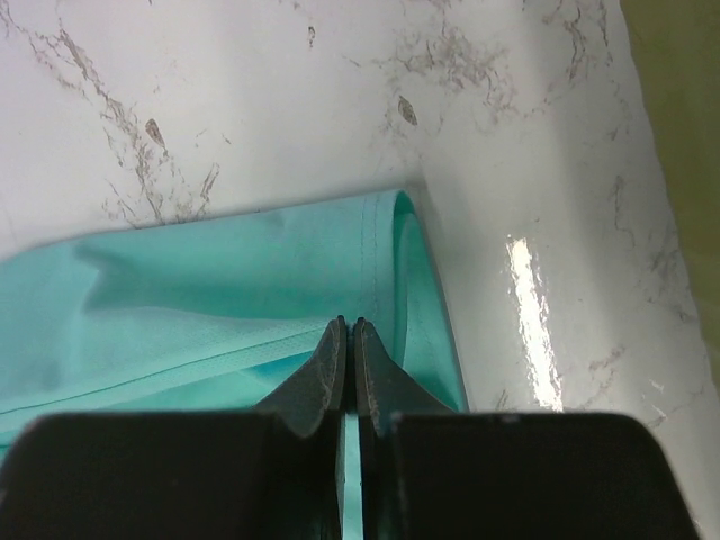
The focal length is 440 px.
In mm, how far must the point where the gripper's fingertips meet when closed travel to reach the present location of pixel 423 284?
59

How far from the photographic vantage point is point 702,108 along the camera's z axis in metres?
0.14

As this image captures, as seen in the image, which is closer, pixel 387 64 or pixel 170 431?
pixel 170 431

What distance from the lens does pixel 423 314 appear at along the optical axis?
0.654 feet

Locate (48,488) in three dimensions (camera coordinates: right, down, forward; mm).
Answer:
(-22, 16, 31)

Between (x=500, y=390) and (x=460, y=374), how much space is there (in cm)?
1.9

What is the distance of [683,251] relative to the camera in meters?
0.17

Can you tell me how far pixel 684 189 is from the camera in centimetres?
15.8

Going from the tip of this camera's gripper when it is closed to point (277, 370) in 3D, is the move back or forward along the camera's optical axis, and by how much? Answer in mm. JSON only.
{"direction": "forward", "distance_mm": 27}

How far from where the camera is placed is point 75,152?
0.24m

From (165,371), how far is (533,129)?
7.16 inches

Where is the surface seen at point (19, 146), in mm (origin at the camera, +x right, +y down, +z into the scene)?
(-190, -70, 244)

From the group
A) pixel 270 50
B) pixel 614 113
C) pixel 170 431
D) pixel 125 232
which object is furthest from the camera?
pixel 125 232

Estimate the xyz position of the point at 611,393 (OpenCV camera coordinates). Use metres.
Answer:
(0.110, 0.053, 0.189)

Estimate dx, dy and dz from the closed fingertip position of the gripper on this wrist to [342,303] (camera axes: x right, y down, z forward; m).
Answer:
(-0.004, -0.008, 0.025)

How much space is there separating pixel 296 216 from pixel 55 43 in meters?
0.16

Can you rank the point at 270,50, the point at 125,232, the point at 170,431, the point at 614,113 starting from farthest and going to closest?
1. the point at 125,232
2. the point at 270,50
3. the point at 614,113
4. the point at 170,431

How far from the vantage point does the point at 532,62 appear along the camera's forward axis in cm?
17.5

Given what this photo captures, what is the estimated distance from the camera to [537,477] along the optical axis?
0.03 meters

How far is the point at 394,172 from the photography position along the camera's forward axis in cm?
19.6

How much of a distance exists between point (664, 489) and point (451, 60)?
7.26 inches

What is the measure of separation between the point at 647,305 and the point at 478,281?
0.07 metres

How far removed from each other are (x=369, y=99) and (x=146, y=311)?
13.6 cm

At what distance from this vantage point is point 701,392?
0.18m

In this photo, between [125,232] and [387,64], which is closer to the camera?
[387,64]

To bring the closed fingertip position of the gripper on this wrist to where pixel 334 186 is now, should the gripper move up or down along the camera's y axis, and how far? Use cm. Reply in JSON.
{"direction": "up", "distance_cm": 6.0}

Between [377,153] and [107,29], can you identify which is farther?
[107,29]
